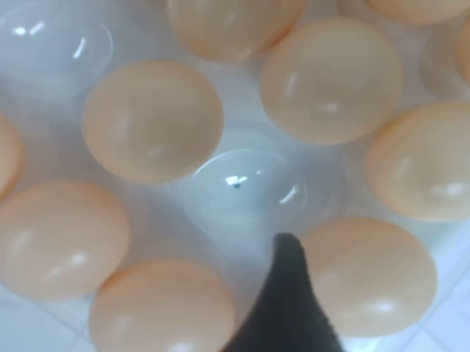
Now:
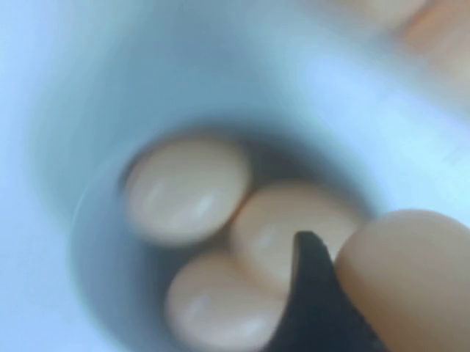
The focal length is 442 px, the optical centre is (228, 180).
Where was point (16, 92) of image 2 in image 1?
out of view
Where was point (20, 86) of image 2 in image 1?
out of view
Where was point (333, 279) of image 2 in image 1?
on the gripper
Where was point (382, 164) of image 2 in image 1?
out of view
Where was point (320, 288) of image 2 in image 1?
on the gripper
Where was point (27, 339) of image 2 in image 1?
out of view
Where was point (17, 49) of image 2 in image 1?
out of view
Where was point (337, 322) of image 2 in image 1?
on the gripper
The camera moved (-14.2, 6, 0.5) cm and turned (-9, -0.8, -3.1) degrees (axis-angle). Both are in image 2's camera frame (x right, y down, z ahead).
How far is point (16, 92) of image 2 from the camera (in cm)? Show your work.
In image 1: out of view, so can't triangulate
Depth by eye ≈ 20.8 cm
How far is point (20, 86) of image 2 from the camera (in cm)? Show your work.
In image 1: out of view, so can't triangulate
Depth by eye ≈ 20.7 cm
